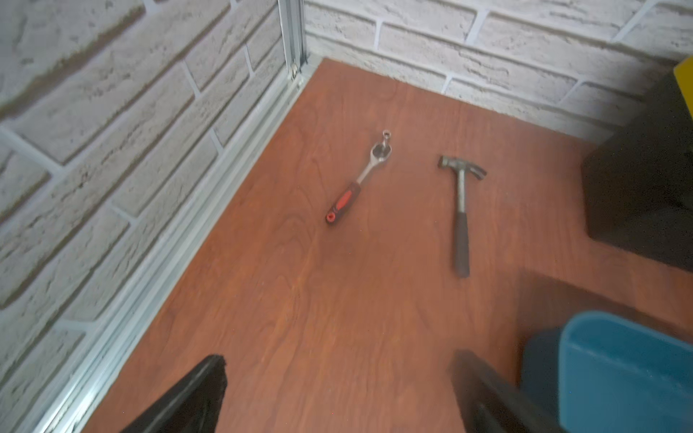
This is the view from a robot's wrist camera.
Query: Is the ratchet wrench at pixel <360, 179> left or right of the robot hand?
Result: right
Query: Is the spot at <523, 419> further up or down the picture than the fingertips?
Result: down
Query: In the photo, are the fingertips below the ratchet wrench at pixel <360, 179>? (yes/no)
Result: yes
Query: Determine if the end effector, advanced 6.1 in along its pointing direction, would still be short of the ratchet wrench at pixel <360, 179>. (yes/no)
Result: yes
